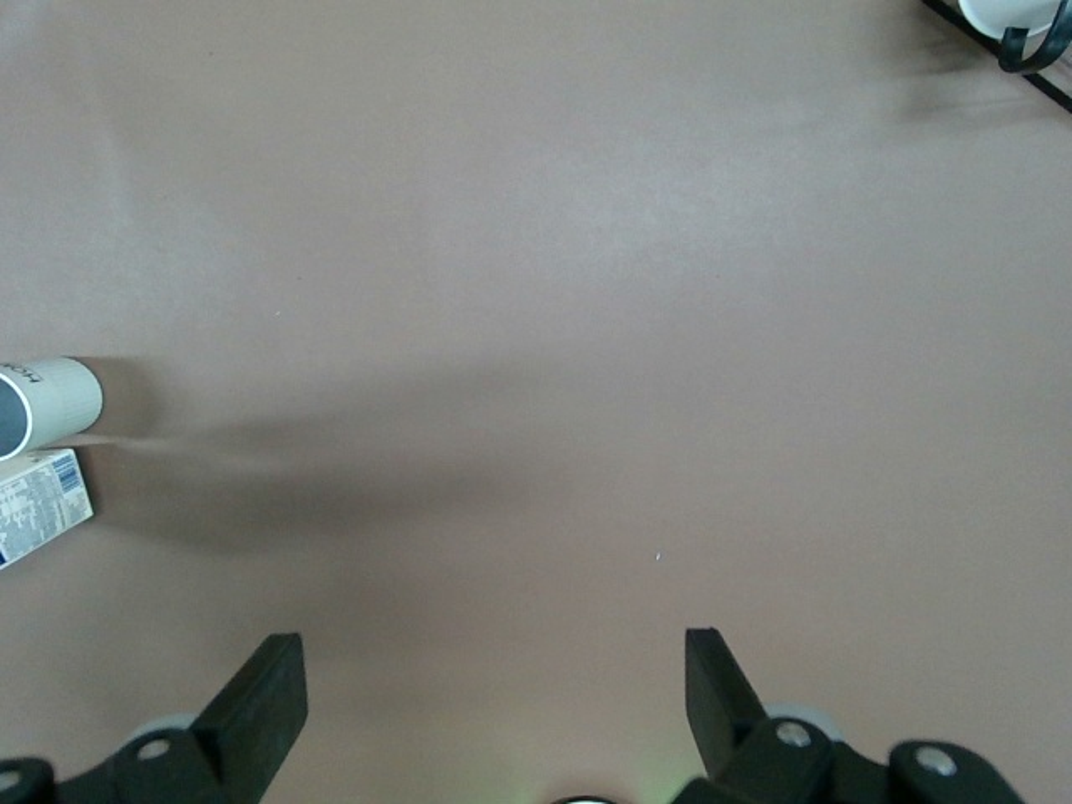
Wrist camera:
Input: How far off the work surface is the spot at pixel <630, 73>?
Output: Measured up from the work surface, the spot at pixel <630, 73> is at 0.0cm.
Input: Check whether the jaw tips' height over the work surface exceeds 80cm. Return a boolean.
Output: false
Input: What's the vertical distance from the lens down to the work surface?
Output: The lens's height over the work surface is 60.9cm.
